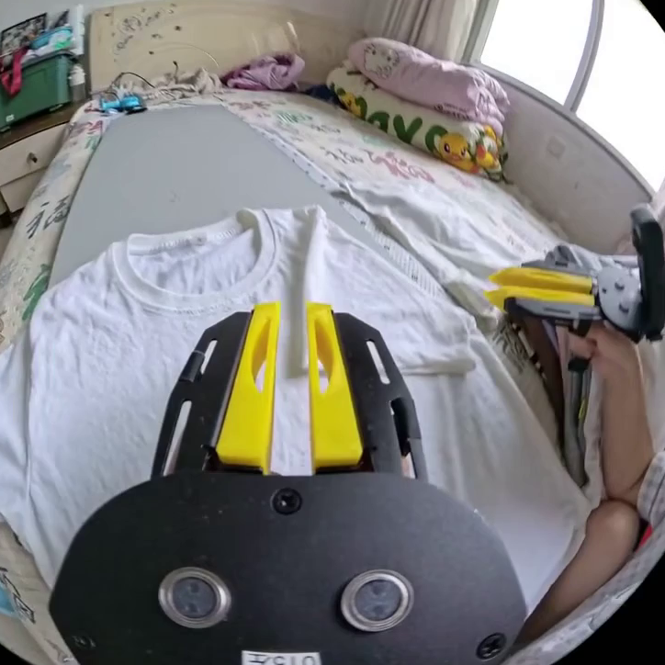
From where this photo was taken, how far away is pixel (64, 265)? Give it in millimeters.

195 mm

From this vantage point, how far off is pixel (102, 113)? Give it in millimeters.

490 mm

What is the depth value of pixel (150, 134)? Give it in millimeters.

438 mm

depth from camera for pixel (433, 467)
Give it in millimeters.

207 mm

